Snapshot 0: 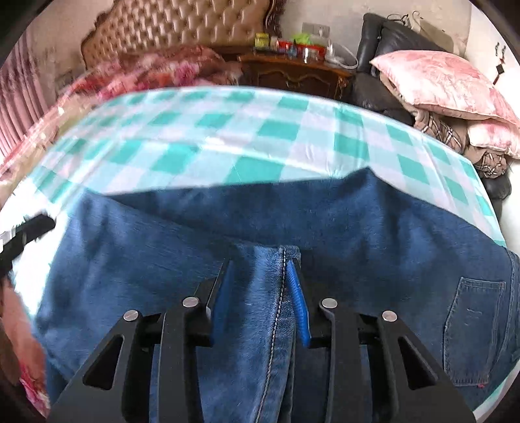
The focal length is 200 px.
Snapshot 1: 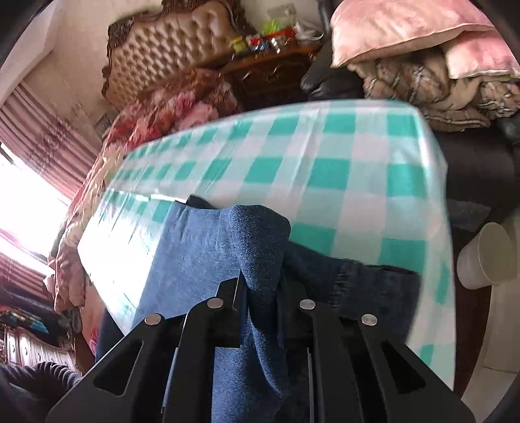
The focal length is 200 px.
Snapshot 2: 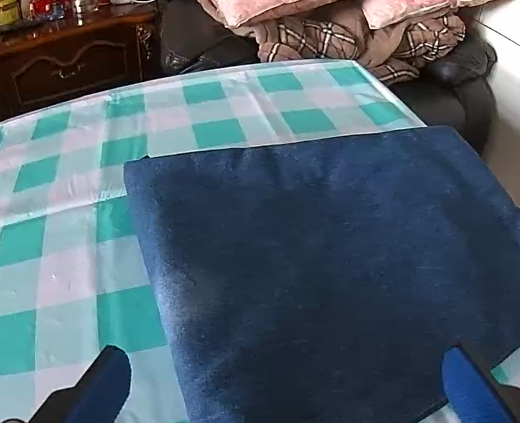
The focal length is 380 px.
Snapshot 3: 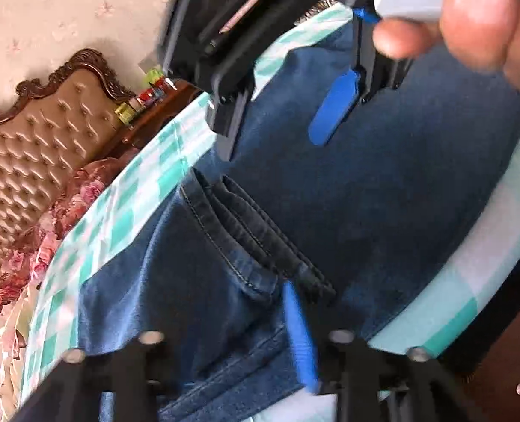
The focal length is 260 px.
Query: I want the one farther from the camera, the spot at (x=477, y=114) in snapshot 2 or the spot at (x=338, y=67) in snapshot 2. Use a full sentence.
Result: Given the spot at (x=477, y=114) in snapshot 2 and the spot at (x=338, y=67) in snapshot 2, the farther one from the lens is the spot at (x=477, y=114) in snapshot 2.
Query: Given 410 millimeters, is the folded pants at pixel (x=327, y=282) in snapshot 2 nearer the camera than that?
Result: Yes
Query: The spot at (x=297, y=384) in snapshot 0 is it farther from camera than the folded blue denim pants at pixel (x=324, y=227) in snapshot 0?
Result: No
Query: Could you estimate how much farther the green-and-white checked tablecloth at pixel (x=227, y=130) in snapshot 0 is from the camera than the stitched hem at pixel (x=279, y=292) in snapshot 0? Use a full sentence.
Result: The green-and-white checked tablecloth at pixel (x=227, y=130) in snapshot 0 sits deeper in the scene than the stitched hem at pixel (x=279, y=292) in snapshot 0, by 154 millimeters.
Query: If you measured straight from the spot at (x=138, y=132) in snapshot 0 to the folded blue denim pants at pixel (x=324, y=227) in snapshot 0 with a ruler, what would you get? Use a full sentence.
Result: distance from the spot at (x=138, y=132) in snapshot 0 to the folded blue denim pants at pixel (x=324, y=227) in snapshot 0 is roughly 356 millimeters
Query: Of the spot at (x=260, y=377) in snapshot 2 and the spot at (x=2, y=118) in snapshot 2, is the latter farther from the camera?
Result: Yes
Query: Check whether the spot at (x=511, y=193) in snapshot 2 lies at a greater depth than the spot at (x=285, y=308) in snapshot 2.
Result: Yes
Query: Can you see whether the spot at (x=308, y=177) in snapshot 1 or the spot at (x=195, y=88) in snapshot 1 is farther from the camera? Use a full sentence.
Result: In terms of distance to the camera, between the spot at (x=308, y=177) in snapshot 1 and the spot at (x=195, y=88) in snapshot 1 the larger belongs to the spot at (x=195, y=88) in snapshot 1.
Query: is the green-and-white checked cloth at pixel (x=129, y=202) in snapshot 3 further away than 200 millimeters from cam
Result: Yes
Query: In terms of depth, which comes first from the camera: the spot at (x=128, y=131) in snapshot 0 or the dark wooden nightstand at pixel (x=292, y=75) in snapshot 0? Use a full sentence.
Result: From the camera's viewpoint, the closer of the spot at (x=128, y=131) in snapshot 0 and the dark wooden nightstand at pixel (x=292, y=75) in snapshot 0 is the spot at (x=128, y=131) in snapshot 0.
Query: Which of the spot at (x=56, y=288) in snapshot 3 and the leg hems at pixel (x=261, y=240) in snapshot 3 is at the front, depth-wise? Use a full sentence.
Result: The spot at (x=56, y=288) in snapshot 3 and the leg hems at pixel (x=261, y=240) in snapshot 3 differ in depth, and the closer of them is the leg hems at pixel (x=261, y=240) in snapshot 3.
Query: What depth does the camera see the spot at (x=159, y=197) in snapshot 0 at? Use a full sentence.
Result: Looking through the camera, the spot at (x=159, y=197) in snapshot 0 is about 183 millimeters away.
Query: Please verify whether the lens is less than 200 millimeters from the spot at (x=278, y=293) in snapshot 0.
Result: Yes
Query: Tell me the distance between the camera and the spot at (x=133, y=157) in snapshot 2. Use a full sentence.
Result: The spot at (x=133, y=157) in snapshot 2 lies at roughly 408 millimeters from the camera.
